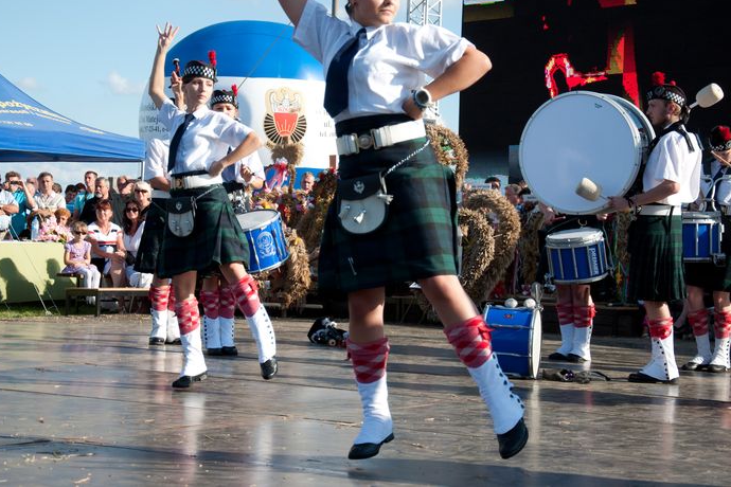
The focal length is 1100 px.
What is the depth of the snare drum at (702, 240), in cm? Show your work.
Edges: (702, 211), (702, 262)
True size ≈ 32.2 cm
Size in the image = 262 - 211 = 51 px
Depth = focal length · true size / size in the image = 1100 · 32.2 / 51 = 694.5 cm
